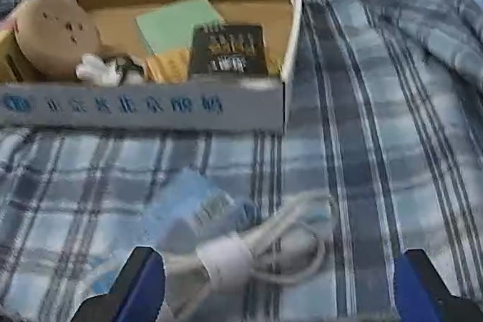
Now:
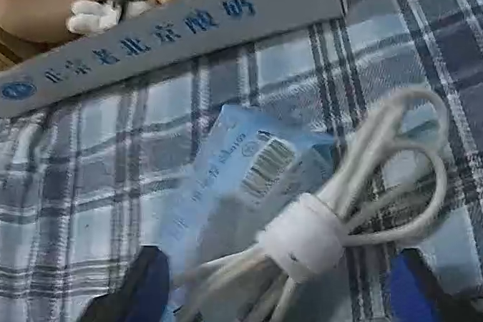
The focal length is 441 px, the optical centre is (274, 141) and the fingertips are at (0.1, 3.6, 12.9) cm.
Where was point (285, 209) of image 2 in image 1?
[219, 240]
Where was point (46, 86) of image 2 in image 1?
[43, 110]
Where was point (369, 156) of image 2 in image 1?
[283, 224]
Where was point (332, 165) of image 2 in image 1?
[250, 226]
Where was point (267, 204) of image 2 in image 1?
[204, 235]
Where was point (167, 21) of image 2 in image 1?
[157, 95]
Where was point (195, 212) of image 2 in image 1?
[152, 227]
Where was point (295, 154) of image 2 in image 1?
[232, 208]
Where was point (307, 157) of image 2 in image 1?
[237, 213]
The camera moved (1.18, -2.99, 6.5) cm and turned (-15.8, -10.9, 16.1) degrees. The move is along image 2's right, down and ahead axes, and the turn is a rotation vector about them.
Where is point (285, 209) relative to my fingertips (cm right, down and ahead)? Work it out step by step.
In image 1: (219, 240)
Lens distortion: small
Without the rotation = (219, 240) rotated by (15.8, 10.9, -16.1) degrees = (315, 117)
Disparity in y = 117 − 209 = -92 px
Pixels from centre = 117 − 141 = -24 px
Depth = (focal length × move down − pixels from centre × move ahead) ÷ disparity = (441 × (-2.99) − (-24) × 6.5) ÷ (-92) = (-1318.59 − (-156)) ÷ (-92) = -1162.59 ÷ (-92) = 12.6 cm
Right of the camera = (x − centre x) × depth ÷ focal length = (285 − 274) × 12.6 ÷ 441 = 0.3 cm
Down from the camera = (y − centre y) × depth ÷ focal length = (209 − 141) × 12.6 ÷ 441 = 1.9 cm
From the fingertips = (right, down, depth) − fingertips = (0.3, 1.9, 12.6) − (0.1, 3.6, 12.9) = (0.2, -1.7, -0.3) cm
Between the fingers? maybe
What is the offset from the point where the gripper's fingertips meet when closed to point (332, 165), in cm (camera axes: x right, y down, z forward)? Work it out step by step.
In image 1: (250, 226)
Lens distortion: small
Without the rotation = (250, 226) rotated by (15.8, 10.9, -16.1) degrees = (341, 96)
Disparity in y = 96 − 165 = -69 px
Pixels from centre = 96 − 141 = -45 px
Depth = (focal length × move down − pixels from centre × move ahead) ÷ disparity = (441 × (-2.99) − (-45) × 6.5) ÷ (-69) = (-1318.59 − (-292.5)) ÷ (-69) = -1026.09 ÷ (-69) = 14.9 cm
Right of the camera = (x − centre x) × depth ÷ focal length = (332 − 274) × 14.9 ÷ 441 = 2.0 cm
Down from the camera = (y − centre y) × depth ÷ focal length = (165 − 141) × 14.9 ÷ 441 = 0.8 cm
From the fingertips = (right, down, depth) − fingertips = (2.0, 0.8, 14.9) − (0.1, 3.6, 12.9) = (1.9, -2.8, 2.0) cm
Between the fingers? no
